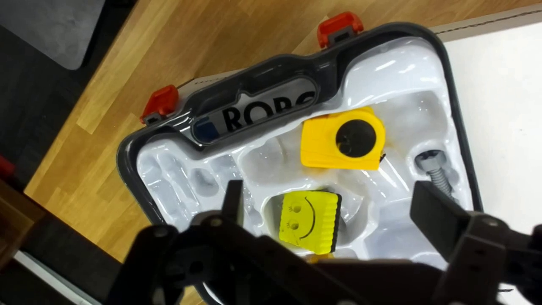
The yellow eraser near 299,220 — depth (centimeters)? About 26.2 cm
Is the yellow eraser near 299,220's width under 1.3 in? No
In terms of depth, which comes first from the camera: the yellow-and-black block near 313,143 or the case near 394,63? The case
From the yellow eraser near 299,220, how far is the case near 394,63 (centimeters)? About 14.1 cm
